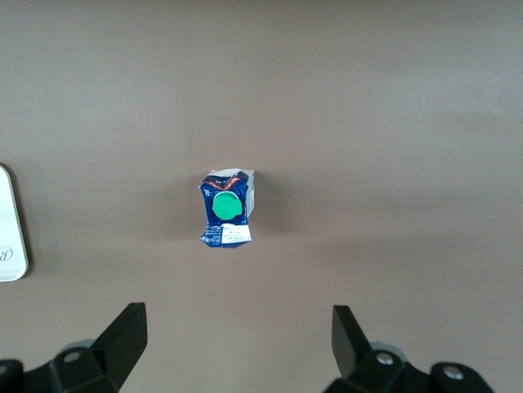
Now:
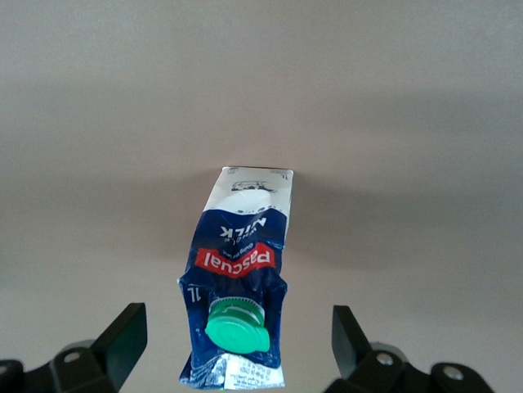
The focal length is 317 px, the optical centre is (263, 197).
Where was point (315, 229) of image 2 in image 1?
[271, 207]
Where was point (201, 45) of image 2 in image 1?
[198, 102]
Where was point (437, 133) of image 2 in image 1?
[331, 141]
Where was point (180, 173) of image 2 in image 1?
[185, 176]
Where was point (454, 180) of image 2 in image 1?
[347, 168]
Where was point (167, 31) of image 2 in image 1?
[180, 96]
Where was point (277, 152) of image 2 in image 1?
[243, 159]
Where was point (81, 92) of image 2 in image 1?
[128, 131]
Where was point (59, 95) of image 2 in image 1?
[114, 133]
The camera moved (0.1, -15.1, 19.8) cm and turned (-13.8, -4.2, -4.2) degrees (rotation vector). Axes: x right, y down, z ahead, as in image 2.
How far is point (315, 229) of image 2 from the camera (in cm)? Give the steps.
Same point in image 1: (271, 207)
Lens distortion: small
With the camera's turn undone = (271, 207) rotated by (13.8, 4.2, 4.2) degrees = (297, 131)
Disparity in y = 131 − 229 = -98 px
Pixels from centre = 131 − 197 = -66 px
Depth = (focal length × move down − pixels from centre × move ahead) / disparity = (317 × (-15.1) − (-66) × 19.8) / (-98) = (-4786.7 − (-1306.8)) / (-98) = -3479.9 / (-98) = 35.5 cm
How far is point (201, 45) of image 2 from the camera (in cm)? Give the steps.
Same point in image 1: (198, 102)
Lens distortion: small
With the camera's turn undone = (198, 102) rotated by (13.8, 4.2, 4.2) degrees = (227, 8)
Disparity in y = 8 − 45 = -37 px
Pixels from centre = 8 − 197 = -189 px
Depth = (focal length × move down − pixels from centre × move ahead) / disparity = (317 × (-15.1) − (-189) × 19.8) / (-37) = (-4786.7 − (-3742.2)) / (-37) = -1044.5 / (-37) = 28.2 cm
